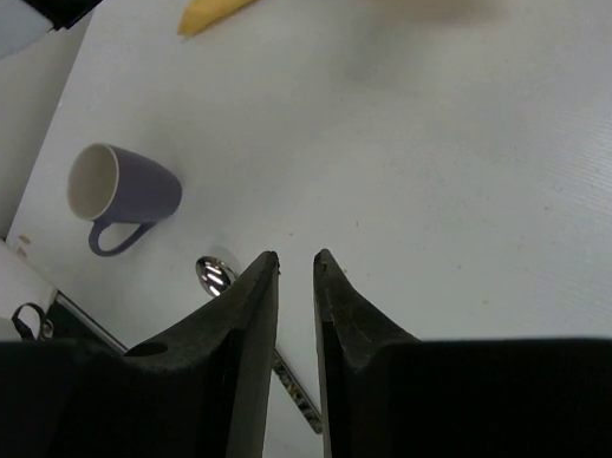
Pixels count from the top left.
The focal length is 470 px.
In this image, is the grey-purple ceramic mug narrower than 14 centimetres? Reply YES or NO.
YES
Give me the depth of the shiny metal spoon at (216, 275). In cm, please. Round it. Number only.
49
